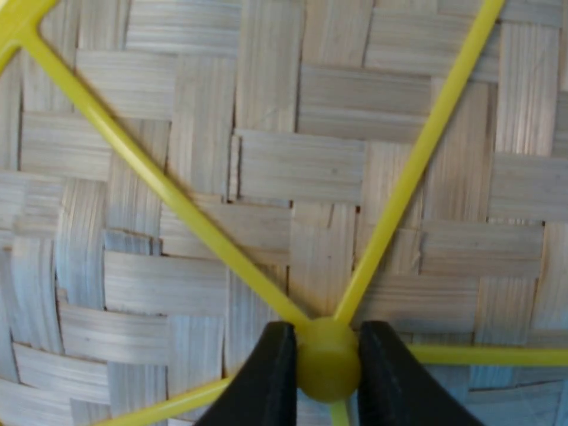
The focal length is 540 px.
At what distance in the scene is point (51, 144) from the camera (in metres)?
0.13

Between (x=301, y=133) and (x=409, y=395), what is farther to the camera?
(x=301, y=133)

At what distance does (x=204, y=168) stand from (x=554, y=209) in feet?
0.28

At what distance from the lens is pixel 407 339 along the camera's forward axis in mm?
125

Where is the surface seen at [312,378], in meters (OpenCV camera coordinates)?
(0.006, 0.033, 0.106)

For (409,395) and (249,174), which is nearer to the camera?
(409,395)

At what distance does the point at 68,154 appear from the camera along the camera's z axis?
13.0cm

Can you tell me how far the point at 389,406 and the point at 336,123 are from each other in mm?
66

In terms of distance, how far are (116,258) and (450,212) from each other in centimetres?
8.0

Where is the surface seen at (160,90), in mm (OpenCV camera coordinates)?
(-29, -29, 128)

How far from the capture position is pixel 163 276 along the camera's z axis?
0.419 ft

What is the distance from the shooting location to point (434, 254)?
0.410ft

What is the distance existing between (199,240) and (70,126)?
0.04 m

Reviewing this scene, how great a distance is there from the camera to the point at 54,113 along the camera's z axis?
131mm

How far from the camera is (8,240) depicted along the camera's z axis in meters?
0.13

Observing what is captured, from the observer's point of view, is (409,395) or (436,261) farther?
(436,261)

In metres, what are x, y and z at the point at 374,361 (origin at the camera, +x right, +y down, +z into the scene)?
(0.016, 0.027, 0.096)

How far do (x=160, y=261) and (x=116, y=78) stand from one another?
44 millimetres

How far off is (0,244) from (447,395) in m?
0.11

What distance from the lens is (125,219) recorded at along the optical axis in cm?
12.8

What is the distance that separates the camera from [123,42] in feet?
0.42
